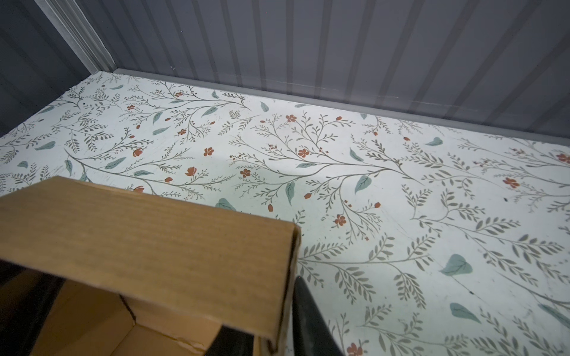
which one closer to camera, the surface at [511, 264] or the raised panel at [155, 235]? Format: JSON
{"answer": "raised panel at [155, 235]"}
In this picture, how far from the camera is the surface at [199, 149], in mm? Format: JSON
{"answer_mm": 317}
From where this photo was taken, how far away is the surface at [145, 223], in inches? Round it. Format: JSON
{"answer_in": 4}
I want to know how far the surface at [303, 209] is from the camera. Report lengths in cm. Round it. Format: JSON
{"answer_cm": 25}
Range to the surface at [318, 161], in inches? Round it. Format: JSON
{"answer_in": 11}
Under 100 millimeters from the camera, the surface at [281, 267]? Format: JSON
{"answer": true}
